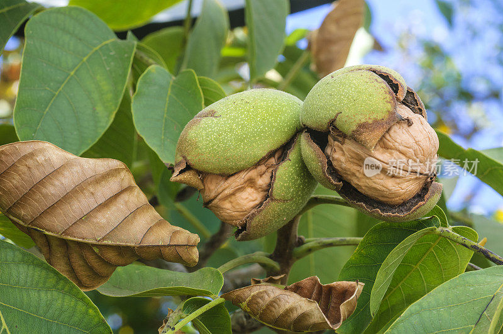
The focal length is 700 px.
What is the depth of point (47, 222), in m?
0.221
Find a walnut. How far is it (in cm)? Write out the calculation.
Location: (392, 156)
Edge pixels: (335, 168), (437, 150)
Apparent size = sqrt((437 - 335)**2 + (168 - 150)**2) = 104 px
Real size ~ 3.4 cm
Depth = focal length * real size / apparent size = 700 * 3.4 / 104 = 22.9 cm
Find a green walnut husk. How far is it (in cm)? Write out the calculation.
Location: (373, 135)
Edge pixels: (328, 75), (420, 216)
Apparent size = sqrt((420 - 328)**2 + (216 - 75)**2) = 168 px
Real size ~ 5.5 cm
Depth = focal length * real size / apparent size = 700 * 5.5 / 168 = 22.9 cm
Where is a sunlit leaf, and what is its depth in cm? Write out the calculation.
Location: (70, 78)
Edge pixels: (58, 145), (83, 9)
Apparent size = sqrt((83 - 58)**2 + (145 - 9)**2) = 138 px
Real size ~ 5.6 cm
Depth = focal length * real size / apparent size = 700 * 5.6 / 138 = 28.4 cm
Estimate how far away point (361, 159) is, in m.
0.228
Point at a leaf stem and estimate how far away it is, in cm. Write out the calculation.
Location: (322, 244)
Edge pixels: (293, 251), (362, 238)
Apparent size = sqrt((362 - 293)**2 + (251 - 238)**2) = 70 px
Real size ~ 2.8 cm
Depth = focal length * real size / apparent size = 700 * 2.8 / 70 = 28.0 cm
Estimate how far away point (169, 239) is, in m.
0.228
